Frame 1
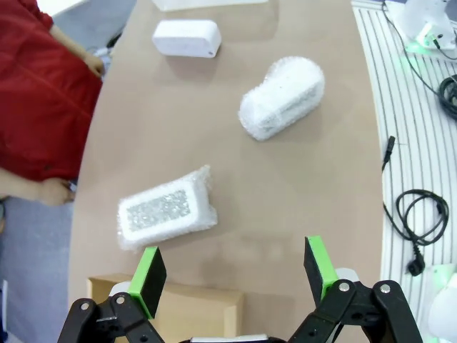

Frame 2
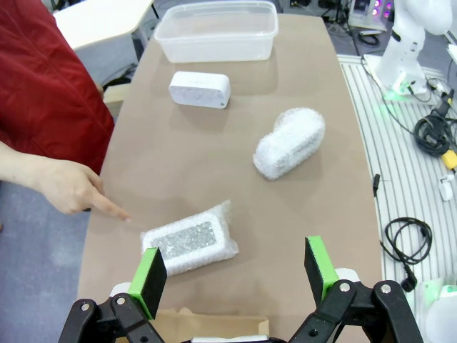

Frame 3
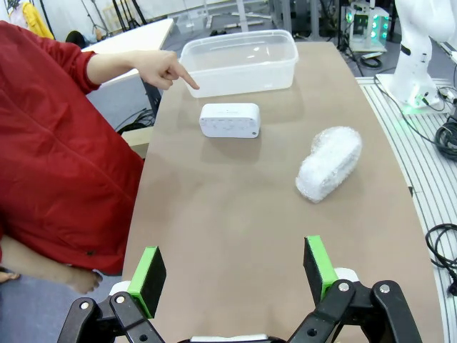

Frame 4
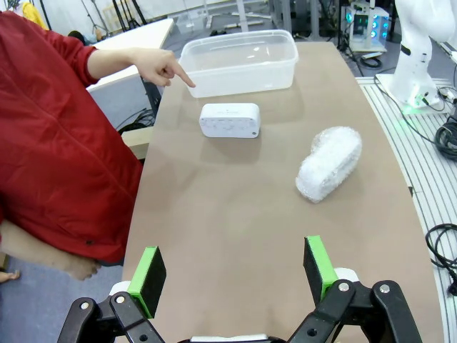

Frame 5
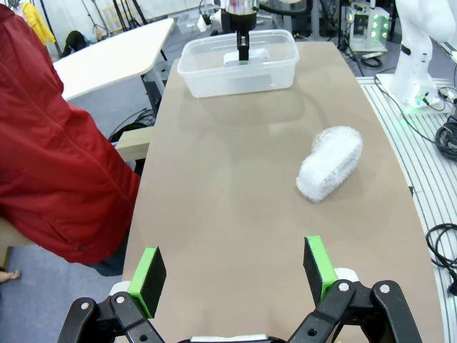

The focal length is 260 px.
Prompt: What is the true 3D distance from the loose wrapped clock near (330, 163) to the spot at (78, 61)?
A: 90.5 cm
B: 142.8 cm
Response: B

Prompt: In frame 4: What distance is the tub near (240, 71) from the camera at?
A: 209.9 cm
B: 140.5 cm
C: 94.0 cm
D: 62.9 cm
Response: D

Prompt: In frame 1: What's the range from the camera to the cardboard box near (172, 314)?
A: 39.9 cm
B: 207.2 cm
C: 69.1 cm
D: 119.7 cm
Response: A

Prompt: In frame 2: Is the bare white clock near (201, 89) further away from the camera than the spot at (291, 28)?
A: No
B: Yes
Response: A

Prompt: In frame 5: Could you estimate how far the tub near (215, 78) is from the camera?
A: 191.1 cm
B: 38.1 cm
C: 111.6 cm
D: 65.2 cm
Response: D

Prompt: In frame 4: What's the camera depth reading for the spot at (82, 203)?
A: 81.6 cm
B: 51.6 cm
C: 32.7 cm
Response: B

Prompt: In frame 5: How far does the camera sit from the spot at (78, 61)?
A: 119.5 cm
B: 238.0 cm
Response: A

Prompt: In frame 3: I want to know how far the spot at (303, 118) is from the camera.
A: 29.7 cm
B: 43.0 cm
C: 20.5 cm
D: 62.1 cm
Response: D

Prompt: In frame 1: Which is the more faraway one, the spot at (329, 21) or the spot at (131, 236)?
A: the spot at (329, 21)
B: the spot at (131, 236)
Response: A

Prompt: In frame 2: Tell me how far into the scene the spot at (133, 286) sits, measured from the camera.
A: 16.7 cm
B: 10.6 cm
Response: B

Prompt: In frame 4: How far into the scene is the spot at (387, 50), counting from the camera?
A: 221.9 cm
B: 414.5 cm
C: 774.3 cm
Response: A

